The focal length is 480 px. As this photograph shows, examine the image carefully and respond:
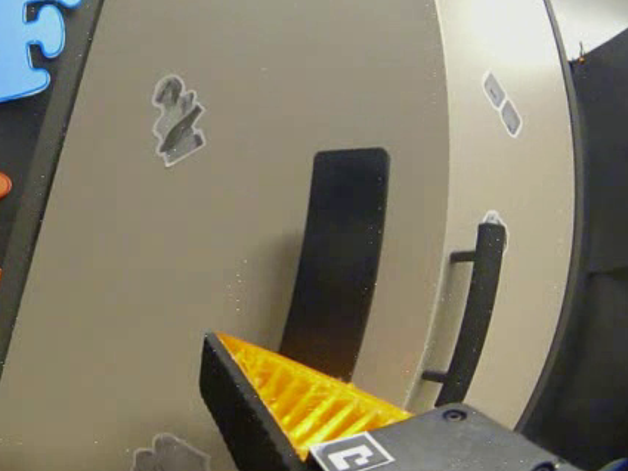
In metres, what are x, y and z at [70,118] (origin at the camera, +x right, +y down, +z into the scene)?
(-0.201, -0.109, 0.342)

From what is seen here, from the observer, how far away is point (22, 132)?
896 mm

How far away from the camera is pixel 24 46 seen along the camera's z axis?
90.0 cm

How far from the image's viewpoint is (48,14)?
918mm

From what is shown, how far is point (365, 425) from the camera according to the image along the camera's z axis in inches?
4.43

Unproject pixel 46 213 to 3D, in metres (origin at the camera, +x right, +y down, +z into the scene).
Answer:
(-0.209, -0.015, 0.330)

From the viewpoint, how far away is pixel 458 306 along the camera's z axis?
359 millimetres

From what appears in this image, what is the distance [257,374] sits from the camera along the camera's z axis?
137 mm

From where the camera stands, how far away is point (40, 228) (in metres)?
0.331

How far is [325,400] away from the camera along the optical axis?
4.89 inches

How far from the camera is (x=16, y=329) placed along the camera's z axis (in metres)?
0.322

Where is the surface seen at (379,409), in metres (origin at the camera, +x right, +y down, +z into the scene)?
(0.022, 0.052, 0.121)
